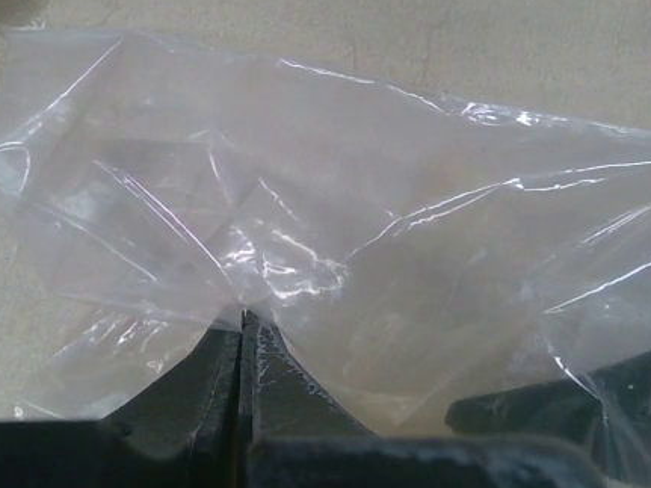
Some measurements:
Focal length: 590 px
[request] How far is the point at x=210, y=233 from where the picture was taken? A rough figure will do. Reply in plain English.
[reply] Along the camera's viewing axis, the point at x=210, y=233 is 201 mm out.
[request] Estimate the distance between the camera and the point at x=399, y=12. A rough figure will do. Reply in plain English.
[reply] The z-distance from the camera to the point at x=399, y=12 is 220 mm.
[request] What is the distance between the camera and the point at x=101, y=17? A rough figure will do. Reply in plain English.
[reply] From the lens, the point at x=101, y=17 is about 195 mm away.
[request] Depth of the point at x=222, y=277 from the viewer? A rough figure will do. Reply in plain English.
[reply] Looking through the camera, the point at x=222, y=277 is about 201 mm away.
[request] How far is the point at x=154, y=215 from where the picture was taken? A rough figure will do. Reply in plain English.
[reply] From the look of it, the point at x=154, y=215 is 196 mm from the camera.
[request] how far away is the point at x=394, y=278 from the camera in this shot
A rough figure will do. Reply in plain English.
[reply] The point at x=394, y=278 lies at roughly 217 mm from the camera.
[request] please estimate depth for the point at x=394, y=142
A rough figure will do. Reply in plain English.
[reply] From the lens, the point at x=394, y=142 is about 218 mm away.
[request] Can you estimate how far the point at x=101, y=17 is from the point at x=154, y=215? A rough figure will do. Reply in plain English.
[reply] The Euclidean distance from the point at x=154, y=215 to the point at x=101, y=17 measures 72 mm.
